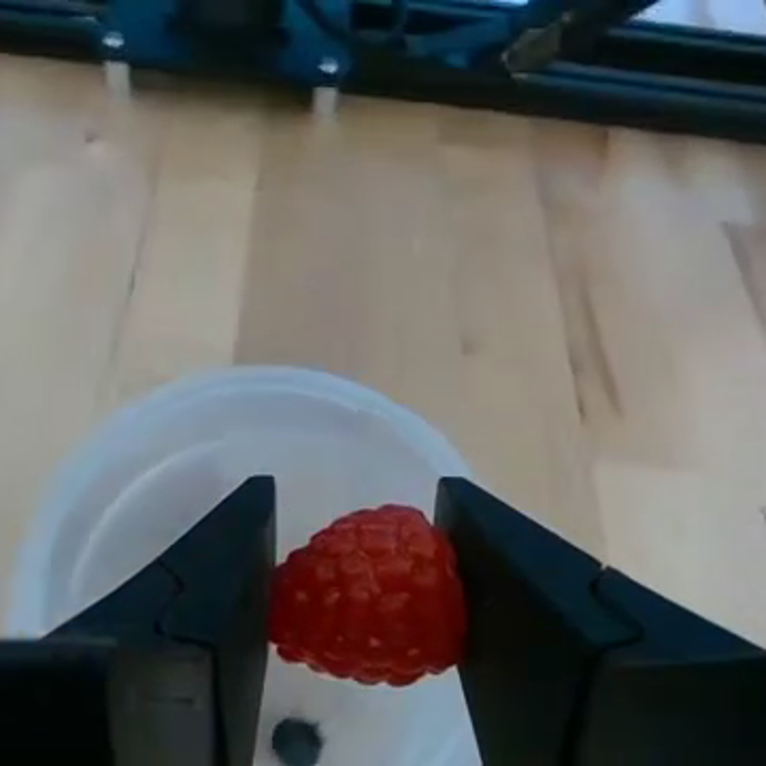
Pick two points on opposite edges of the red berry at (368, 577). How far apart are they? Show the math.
True size ≈ 2.4 cm
Edges: (368, 511), (368, 681)
Apparent size = 681 − 511 = 170 px
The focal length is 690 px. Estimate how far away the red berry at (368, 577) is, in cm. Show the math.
Depth = focal length × true size / apparent size = 690 × 2.4 / 170 = 9.7 cm
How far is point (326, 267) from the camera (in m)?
0.305
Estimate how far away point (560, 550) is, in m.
0.078
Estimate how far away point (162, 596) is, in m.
0.067
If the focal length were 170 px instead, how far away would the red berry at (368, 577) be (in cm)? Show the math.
Depth = focal length × true size / apparent size = 170 × 2.4 / 170 = 2.4 cm
